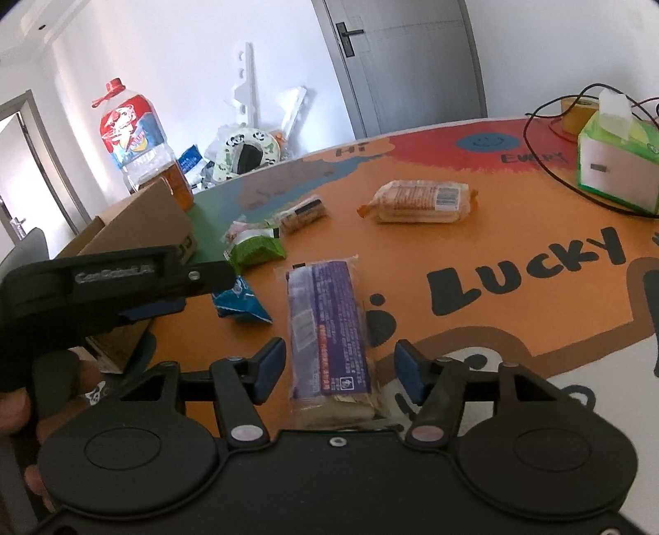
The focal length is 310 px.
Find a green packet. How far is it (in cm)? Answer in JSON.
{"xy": [257, 246], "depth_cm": 27.4}
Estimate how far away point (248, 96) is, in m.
1.605
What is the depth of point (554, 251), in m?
0.190
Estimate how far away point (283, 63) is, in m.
1.544
